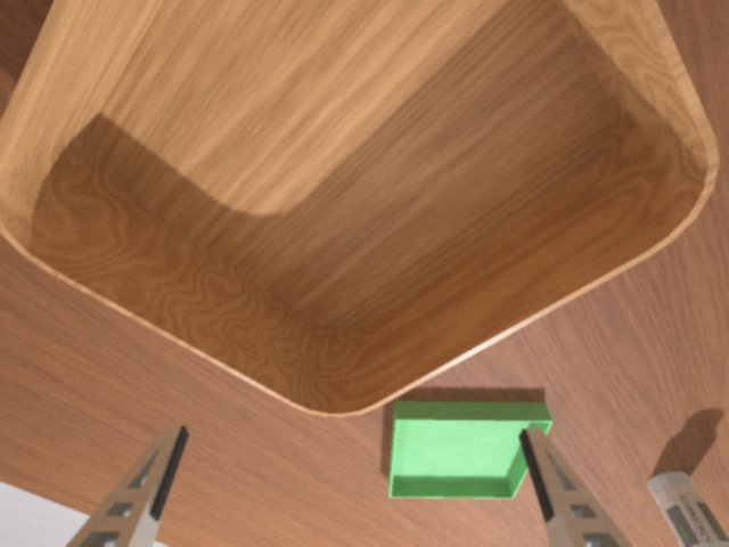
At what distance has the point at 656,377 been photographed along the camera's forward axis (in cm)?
36.2

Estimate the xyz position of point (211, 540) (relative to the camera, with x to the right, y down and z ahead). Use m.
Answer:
(-0.239, 0.417, 0.614)

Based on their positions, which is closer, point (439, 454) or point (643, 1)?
point (643, 1)

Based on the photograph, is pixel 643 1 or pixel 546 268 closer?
pixel 643 1

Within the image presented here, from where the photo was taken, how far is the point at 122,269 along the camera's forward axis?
21.8 centimetres

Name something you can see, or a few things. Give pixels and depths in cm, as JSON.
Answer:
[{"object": "bin", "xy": [349, 173], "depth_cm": 24.1}, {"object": "tray", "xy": [460, 448], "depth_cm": 43.4}, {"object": "bottle", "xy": [687, 511], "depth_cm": 43.6}]

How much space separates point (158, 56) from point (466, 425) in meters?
0.399

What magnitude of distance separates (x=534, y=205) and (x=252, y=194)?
7.13 inches

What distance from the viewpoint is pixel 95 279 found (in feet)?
0.665

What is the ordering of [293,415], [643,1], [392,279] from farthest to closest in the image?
[293,415] → [392,279] → [643,1]

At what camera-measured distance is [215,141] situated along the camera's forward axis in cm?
23.0

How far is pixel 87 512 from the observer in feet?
1.818

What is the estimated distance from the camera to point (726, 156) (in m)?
0.236

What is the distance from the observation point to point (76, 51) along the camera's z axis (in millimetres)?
151

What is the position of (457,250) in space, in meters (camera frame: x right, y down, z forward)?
(0.065, -0.016, 0.275)

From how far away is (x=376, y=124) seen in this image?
0.223 m

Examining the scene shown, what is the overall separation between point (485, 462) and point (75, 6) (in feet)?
1.646

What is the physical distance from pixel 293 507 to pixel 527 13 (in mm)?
593
